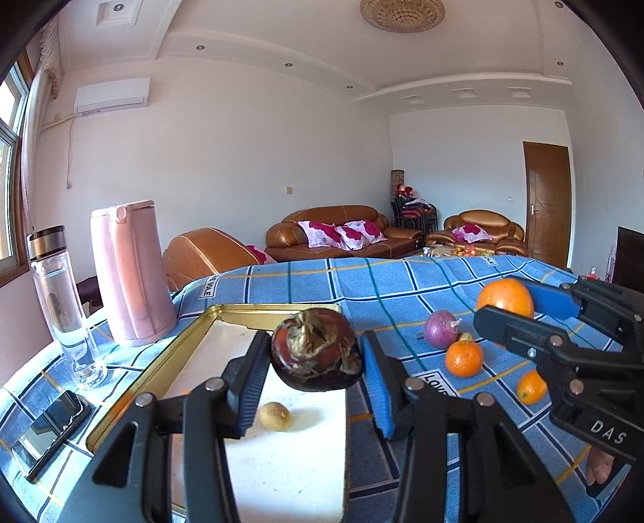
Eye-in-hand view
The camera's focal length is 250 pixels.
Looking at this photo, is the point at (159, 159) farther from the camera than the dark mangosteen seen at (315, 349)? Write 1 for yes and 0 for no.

1

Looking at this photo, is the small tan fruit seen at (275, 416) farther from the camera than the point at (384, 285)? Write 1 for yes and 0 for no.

0

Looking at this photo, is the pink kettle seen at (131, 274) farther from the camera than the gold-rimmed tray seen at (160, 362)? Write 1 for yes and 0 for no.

1

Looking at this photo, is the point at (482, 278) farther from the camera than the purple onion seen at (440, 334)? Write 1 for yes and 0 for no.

1

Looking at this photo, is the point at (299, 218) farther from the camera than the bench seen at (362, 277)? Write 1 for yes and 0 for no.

1

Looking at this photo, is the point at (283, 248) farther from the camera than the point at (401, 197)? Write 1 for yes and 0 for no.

0

